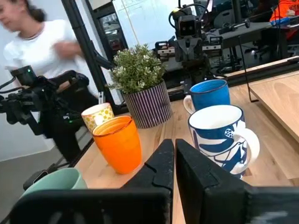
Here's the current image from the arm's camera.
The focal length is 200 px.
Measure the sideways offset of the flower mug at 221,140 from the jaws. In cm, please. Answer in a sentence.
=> I need to move sideways to line up with the flower mug at 221,140, and the move is 7.9 cm to the right.
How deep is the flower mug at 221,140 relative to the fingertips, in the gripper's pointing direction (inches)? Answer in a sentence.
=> Moving straight along its axis, the tool tip reaches the level of the flower mug at 221,140 after 6.0 in.
